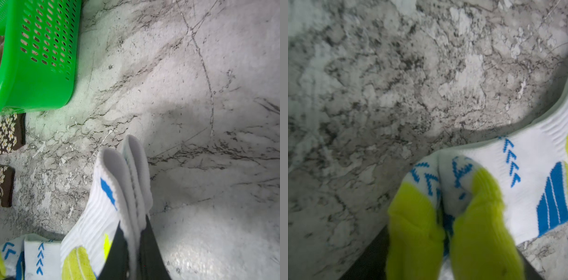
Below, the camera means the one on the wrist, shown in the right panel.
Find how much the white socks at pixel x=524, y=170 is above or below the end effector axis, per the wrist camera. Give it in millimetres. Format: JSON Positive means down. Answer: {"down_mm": -23}
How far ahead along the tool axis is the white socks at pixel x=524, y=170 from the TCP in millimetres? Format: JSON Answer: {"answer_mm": 26}
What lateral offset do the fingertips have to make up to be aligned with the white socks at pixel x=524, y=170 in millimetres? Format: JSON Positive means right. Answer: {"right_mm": 60}
